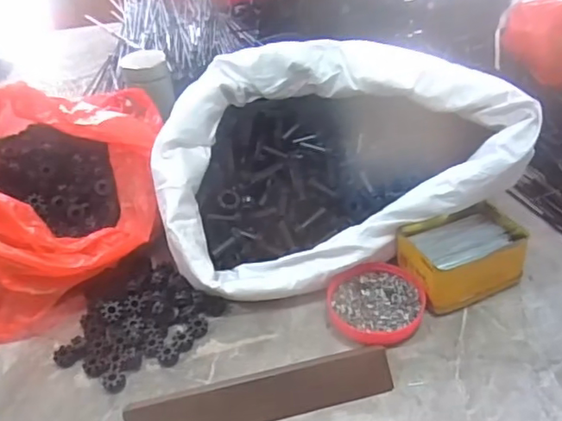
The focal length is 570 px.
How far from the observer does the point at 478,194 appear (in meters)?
0.547

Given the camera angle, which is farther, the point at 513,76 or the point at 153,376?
the point at 513,76

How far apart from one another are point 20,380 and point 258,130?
14.51 inches

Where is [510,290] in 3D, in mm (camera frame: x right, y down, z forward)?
(231, 80, 555)

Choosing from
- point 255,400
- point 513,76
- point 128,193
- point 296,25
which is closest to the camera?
point 255,400

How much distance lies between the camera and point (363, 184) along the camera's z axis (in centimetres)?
61.6

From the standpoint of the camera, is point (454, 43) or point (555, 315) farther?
point (454, 43)

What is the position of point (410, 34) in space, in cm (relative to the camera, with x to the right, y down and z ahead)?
(21.9, -29.8, 94.3)

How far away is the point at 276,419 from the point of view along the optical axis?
46.9 centimetres

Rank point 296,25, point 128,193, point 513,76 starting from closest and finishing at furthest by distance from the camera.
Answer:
point 128,193 < point 513,76 < point 296,25

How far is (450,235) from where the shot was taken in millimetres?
573

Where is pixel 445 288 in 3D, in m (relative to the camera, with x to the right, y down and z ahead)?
(0.156, 0.074, 0.526)

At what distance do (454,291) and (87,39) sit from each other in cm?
95.5

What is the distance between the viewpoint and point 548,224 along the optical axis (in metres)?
0.620

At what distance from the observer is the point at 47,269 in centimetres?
53.9

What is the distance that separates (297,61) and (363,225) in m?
0.200

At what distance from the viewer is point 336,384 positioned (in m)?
0.477

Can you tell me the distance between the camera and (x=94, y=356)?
52.5cm

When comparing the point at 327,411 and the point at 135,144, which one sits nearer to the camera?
the point at 327,411

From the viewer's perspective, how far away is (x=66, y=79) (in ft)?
3.463

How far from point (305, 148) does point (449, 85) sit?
6.84 inches

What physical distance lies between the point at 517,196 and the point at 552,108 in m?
0.165

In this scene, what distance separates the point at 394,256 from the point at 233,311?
0.567 ft
